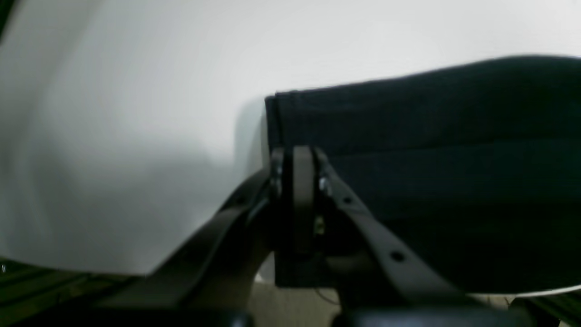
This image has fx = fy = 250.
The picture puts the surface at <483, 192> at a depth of 6.4 inches.
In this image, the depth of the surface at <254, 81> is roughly 8.1 inches.
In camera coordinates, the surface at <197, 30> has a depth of 8.6 inches.
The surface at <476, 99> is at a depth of 6.5 inches.
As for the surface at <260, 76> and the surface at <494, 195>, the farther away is the surface at <260, 76>.
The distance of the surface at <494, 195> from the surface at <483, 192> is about 0.3 inches.
